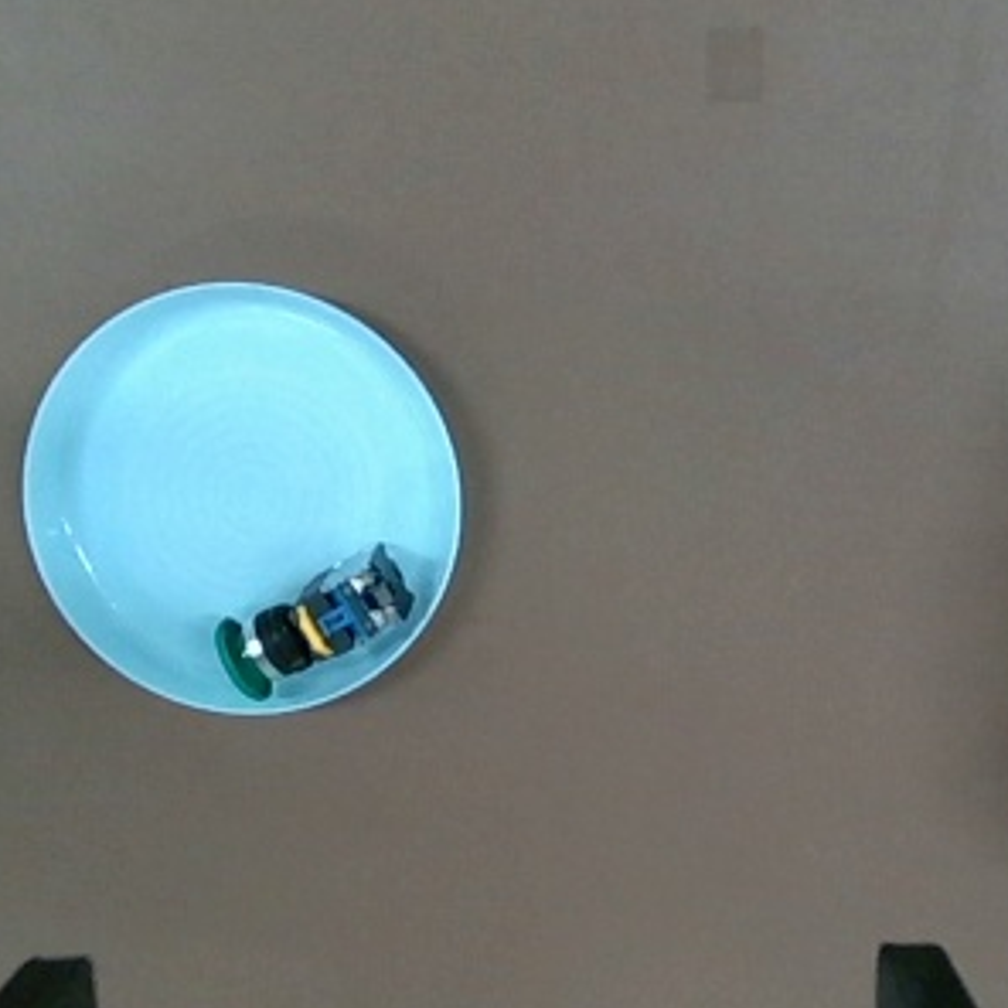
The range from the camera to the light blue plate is 57 cm.
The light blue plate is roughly 18 cm across.
